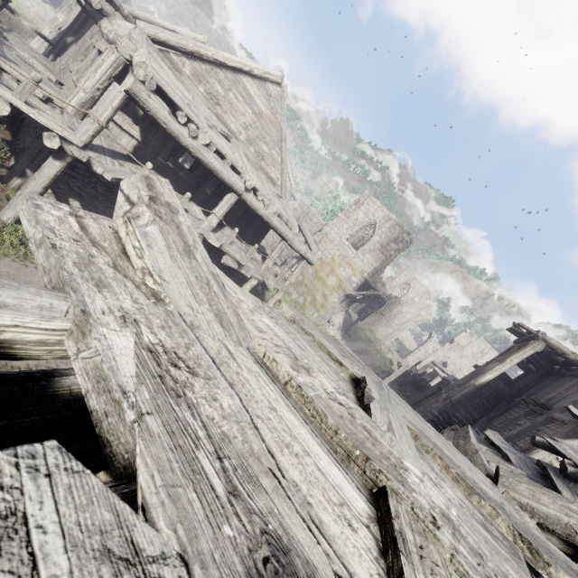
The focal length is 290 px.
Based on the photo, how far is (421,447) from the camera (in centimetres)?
262

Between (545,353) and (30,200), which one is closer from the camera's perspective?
(30,200)

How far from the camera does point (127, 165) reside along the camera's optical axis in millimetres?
9352

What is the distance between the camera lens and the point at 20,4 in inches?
870

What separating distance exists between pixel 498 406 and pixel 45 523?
837 inches

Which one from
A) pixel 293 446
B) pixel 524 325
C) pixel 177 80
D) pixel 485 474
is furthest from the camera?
pixel 524 325

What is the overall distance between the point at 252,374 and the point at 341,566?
2.93 feet

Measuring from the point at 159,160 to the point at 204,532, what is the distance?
12.3m

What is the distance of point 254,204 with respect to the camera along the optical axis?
11789 mm

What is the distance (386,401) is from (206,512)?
238 centimetres

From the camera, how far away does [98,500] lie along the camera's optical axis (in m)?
0.62

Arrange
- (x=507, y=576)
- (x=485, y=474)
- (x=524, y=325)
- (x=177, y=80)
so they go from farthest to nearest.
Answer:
(x=524, y=325)
(x=177, y=80)
(x=485, y=474)
(x=507, y=576)

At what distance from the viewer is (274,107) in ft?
39.3

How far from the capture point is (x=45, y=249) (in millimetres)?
1406

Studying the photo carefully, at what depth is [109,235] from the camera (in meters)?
1.84

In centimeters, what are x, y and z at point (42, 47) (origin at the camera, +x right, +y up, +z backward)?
(-1356, 1331, -1592)

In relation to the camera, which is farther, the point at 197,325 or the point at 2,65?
the point at 2,65

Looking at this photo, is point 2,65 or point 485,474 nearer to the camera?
point 485,474

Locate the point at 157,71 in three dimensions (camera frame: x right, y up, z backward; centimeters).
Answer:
(-373, 617, -821)

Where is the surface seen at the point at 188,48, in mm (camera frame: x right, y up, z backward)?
(-3245, 7756, -9312)

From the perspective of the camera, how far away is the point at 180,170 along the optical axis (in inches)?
444

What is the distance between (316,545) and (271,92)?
1373 centimetres

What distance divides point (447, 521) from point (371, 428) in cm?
54
